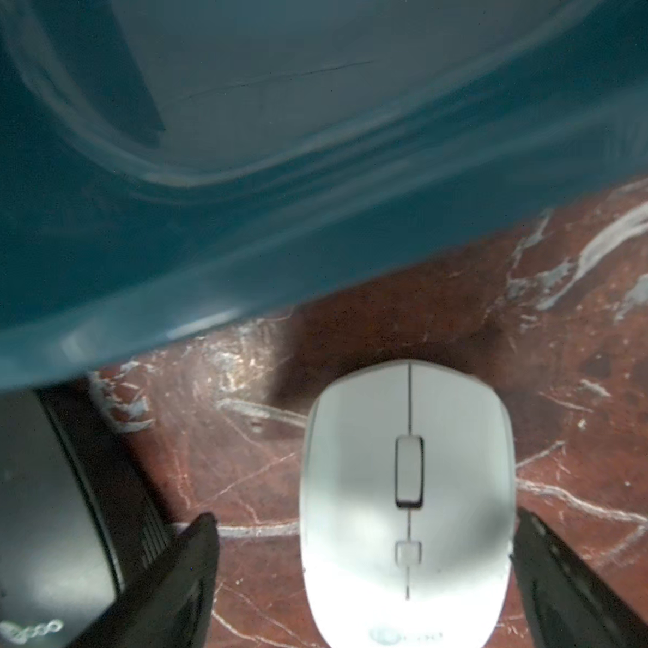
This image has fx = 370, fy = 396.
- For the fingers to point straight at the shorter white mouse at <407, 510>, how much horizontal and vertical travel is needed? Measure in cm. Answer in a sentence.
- Translate 1.0 cm to the right and 0.7 cm up.
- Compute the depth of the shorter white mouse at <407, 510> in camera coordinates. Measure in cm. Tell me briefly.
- About 9.3 cm from the camera.
